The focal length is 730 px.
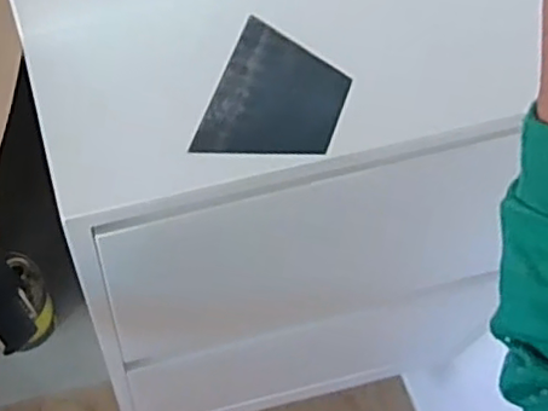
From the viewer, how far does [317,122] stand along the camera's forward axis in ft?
1.953

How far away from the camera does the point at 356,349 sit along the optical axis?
1.433m

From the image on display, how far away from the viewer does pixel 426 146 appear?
579 mm

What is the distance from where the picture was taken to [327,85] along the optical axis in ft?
2.001

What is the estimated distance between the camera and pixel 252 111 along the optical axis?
0.595m

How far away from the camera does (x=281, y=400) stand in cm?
139.5

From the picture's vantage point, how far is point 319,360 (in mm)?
1410

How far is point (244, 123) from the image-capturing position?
58.9 cm

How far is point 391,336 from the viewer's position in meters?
1.451
